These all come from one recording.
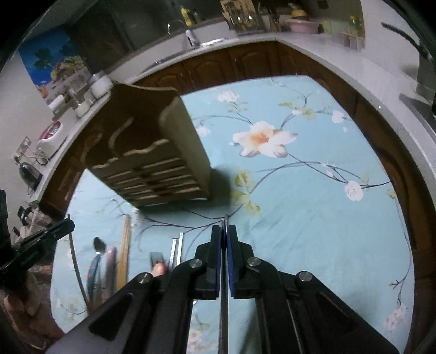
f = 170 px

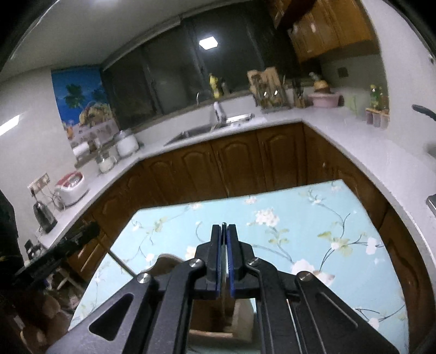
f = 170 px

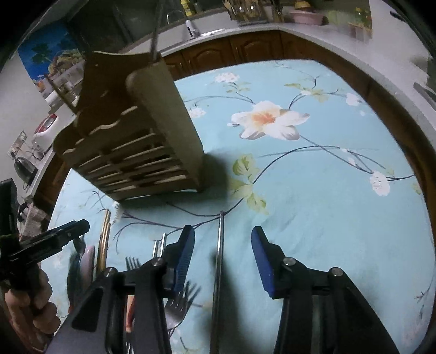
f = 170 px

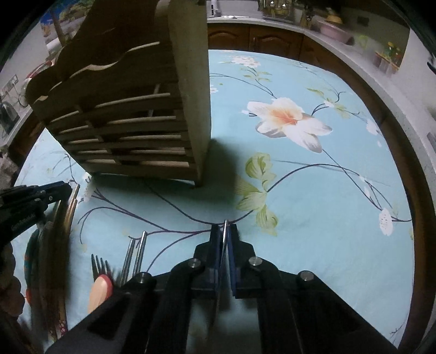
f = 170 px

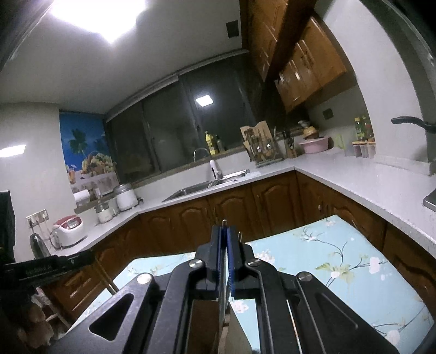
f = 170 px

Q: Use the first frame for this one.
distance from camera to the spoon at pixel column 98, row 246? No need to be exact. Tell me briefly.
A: 9 inches from the camera.
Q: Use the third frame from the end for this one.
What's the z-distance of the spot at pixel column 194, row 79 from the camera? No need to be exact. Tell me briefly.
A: It's about 15 inches away.
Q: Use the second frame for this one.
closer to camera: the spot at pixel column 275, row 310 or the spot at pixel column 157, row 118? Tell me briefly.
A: The spot at pixel column 275, row 310 is nearer.
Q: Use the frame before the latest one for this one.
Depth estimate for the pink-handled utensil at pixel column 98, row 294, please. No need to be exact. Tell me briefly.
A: It's roughly 3 inches from the lens.
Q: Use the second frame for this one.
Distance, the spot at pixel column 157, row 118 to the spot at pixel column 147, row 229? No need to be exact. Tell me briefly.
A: Straight line: 68 inches.
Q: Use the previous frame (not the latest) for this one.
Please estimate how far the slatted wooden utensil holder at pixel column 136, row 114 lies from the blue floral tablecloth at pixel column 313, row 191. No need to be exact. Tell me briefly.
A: I get 6 inches.
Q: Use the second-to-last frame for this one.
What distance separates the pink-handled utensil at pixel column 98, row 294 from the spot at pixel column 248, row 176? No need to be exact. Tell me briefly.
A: About 7 inches, straight-line.
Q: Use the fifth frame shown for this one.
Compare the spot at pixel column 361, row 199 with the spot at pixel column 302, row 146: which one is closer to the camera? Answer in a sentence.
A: It looks like the spot at pixel column 361, row 199 is nearer.
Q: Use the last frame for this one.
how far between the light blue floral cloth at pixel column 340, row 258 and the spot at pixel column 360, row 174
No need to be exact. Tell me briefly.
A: Straight line: 18 inches.
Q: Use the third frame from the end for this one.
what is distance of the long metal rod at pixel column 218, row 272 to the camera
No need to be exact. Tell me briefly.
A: 5 inches or so.
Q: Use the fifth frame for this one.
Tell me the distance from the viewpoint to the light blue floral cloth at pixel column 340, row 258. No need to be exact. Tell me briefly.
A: Approximately 11 inches.
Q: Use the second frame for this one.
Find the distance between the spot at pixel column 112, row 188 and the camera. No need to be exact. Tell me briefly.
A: It's about 43 inches away.
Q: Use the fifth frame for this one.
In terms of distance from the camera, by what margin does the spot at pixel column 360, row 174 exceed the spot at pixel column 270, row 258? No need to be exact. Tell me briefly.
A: Depth difference is 6 inches.
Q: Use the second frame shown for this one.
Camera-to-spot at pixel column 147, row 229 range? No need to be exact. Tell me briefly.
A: 20 inches.
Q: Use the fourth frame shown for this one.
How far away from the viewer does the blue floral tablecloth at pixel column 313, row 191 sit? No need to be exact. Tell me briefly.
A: 5 inches, roughly.
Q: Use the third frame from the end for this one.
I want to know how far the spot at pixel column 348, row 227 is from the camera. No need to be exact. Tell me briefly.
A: 5 inches from the camera.
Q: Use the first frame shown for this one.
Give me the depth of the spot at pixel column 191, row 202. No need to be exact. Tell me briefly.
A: Approximately 10 inches.
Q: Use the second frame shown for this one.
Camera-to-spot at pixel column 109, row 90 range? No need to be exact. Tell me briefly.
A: Close to 66 inches.
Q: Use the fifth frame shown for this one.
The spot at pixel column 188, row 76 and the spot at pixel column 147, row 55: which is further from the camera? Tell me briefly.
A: The spot at pixel column 188, row 76 sits farther back.
